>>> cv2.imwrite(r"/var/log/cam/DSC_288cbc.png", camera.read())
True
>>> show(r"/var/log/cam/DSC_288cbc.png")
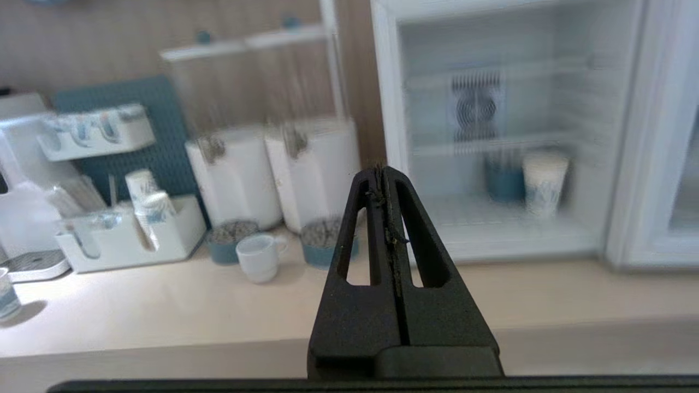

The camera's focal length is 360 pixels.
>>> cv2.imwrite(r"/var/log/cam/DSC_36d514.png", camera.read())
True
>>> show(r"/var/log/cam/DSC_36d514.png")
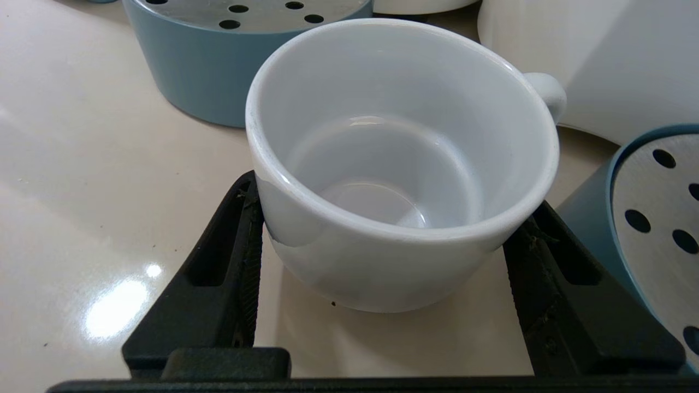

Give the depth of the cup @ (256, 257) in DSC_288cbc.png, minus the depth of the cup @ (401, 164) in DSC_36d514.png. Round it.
53 centimeters.
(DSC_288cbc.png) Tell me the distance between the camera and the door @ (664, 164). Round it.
About 49 centimeters.
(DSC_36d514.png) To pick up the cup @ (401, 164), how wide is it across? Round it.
About 7 centimeters.
